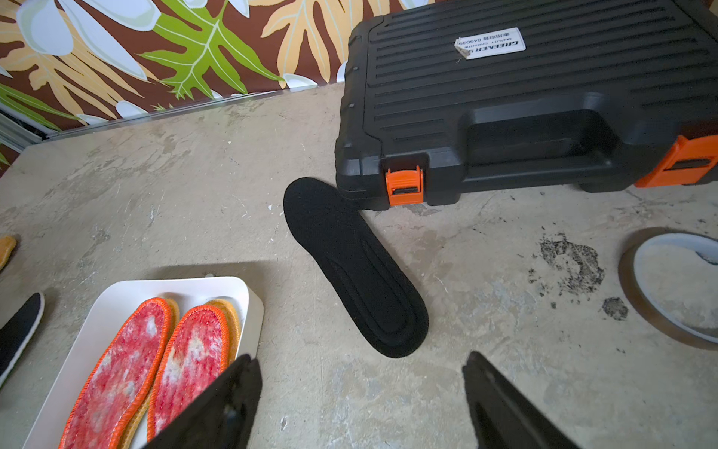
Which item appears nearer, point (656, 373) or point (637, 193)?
point (656, 373)

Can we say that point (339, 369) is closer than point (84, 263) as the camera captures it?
Yes

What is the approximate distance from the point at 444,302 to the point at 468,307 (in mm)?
22

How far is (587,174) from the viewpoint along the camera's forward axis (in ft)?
0.725

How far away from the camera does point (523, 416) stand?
0.062 meters

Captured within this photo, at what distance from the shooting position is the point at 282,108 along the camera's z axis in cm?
43.7

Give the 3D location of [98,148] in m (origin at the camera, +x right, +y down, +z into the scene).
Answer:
(-0.507, -0.138, 0.492)

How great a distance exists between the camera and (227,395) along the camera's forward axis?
79mm

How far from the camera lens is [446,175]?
233 mm

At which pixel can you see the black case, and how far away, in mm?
(524, 97), 232 mm

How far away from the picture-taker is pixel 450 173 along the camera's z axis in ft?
0.759

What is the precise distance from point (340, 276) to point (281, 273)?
0.073 meters

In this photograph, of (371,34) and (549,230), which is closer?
(549,230)

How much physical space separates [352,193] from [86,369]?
0.317 meters

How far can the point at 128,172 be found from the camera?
43.6 centimetres

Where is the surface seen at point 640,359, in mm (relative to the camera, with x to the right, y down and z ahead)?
(220, 99, 196)

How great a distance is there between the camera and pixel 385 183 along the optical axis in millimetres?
252

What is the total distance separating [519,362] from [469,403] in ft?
0.532
